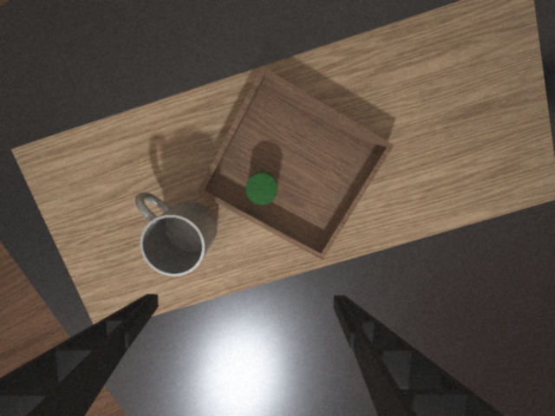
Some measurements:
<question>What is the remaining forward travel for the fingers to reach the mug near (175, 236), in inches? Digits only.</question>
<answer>11.3</answer>
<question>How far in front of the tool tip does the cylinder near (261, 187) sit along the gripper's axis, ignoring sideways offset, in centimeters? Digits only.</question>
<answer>24.8</answer>
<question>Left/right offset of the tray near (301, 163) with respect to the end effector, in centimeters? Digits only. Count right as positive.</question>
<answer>+5.5</answer>
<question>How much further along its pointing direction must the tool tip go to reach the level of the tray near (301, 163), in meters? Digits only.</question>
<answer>0.280</answer>
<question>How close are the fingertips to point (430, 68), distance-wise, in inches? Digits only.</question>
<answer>15.5</answer>
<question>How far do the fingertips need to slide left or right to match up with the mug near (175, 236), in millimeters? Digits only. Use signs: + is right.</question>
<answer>-118</answer>
